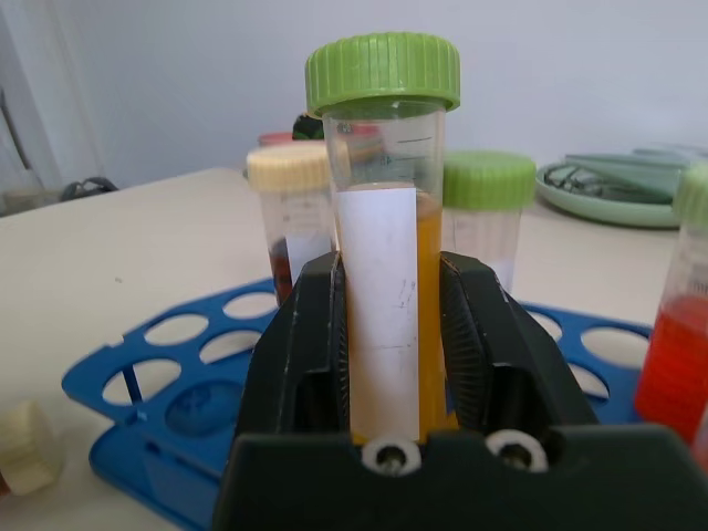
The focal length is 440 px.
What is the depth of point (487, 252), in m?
0.122
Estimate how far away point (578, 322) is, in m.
0.170
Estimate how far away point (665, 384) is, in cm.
12.8
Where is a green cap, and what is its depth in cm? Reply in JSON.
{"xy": [374, 65], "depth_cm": 8.0}
